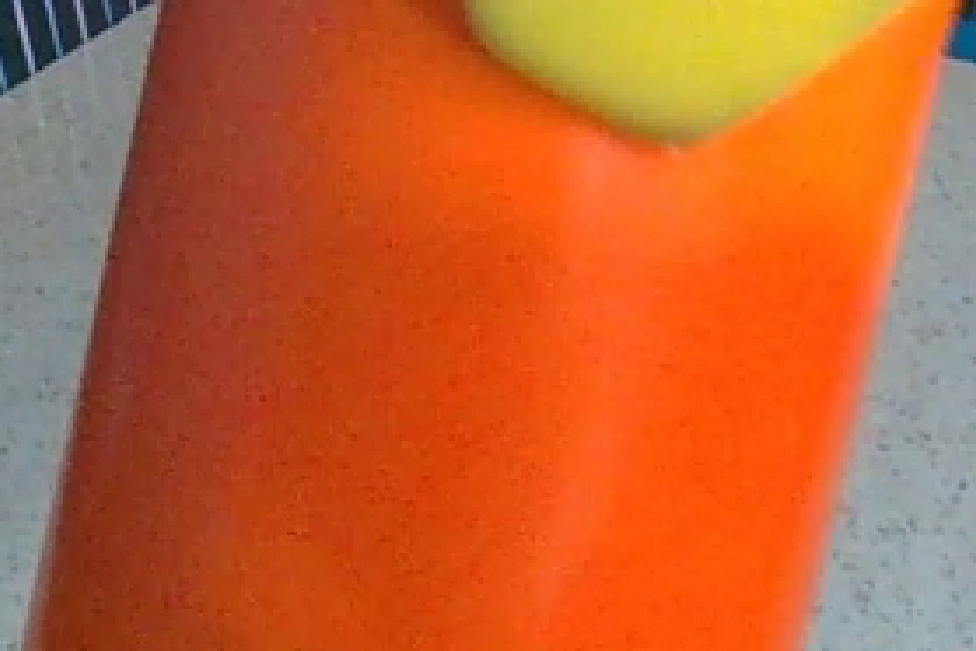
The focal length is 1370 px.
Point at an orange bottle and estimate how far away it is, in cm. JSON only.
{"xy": [470, 397], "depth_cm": 7.0}
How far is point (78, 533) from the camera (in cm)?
8.1
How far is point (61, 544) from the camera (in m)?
0.084
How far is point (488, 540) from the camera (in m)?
0.071
